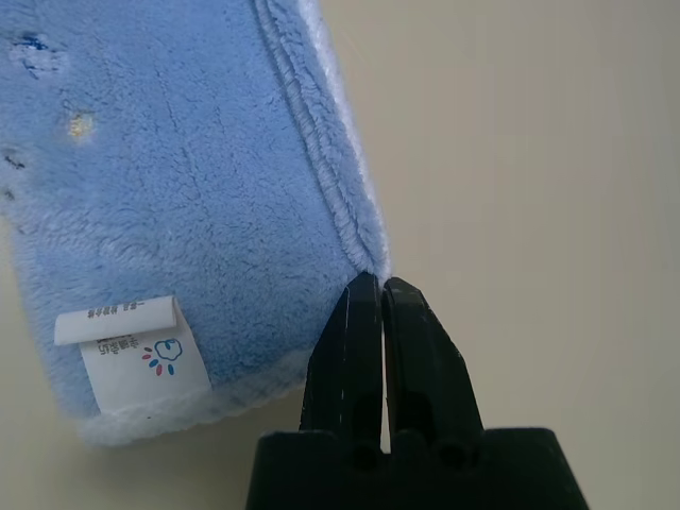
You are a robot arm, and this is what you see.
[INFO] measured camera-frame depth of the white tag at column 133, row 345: 108 mm
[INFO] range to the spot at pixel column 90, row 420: 104 mm
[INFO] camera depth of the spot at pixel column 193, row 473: 121 mm
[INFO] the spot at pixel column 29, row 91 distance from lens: 110 mm
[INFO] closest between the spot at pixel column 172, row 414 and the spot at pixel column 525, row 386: The spot at pixel column 172, row 414
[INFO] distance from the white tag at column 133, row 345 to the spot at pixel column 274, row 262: 43 mm
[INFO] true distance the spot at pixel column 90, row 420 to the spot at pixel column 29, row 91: 87 mm
